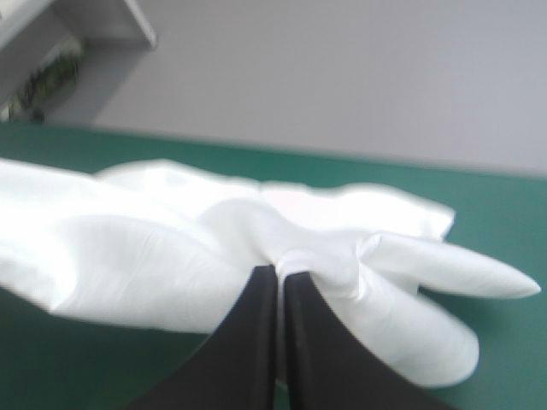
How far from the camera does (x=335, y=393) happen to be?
63 mm

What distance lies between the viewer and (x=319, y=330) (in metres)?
0.08

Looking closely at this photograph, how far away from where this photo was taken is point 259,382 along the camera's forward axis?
67 mm

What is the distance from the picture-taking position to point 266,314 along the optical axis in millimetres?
91

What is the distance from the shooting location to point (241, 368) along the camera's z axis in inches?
2.78

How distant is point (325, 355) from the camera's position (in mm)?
75

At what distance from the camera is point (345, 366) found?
71mm

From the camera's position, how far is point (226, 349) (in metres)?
0.08

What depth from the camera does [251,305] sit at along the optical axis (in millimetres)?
94
